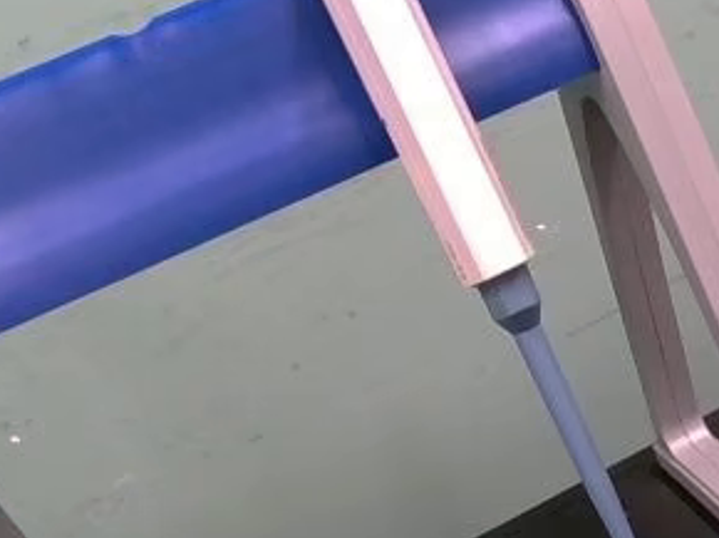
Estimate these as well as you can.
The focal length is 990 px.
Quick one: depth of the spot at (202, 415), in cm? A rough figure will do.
70
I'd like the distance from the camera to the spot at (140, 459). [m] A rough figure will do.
0.70
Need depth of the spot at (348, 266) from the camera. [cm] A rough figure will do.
69
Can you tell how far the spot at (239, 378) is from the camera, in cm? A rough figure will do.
70
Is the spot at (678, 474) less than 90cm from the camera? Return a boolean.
True
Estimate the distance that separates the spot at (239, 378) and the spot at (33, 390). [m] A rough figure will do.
0.13
